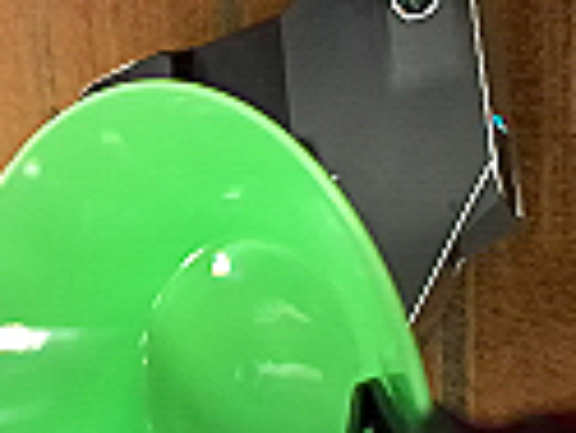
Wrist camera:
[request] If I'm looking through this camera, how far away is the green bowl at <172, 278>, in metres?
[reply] 0.20 metres.
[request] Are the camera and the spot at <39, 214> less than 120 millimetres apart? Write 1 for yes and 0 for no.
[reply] 0
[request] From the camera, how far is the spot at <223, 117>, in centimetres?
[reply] 15 centimetres.
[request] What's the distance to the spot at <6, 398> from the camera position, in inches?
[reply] 7 inches.
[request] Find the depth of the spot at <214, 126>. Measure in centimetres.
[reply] 16 centimetres.
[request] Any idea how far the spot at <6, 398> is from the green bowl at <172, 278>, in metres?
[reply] 0.08 metres.
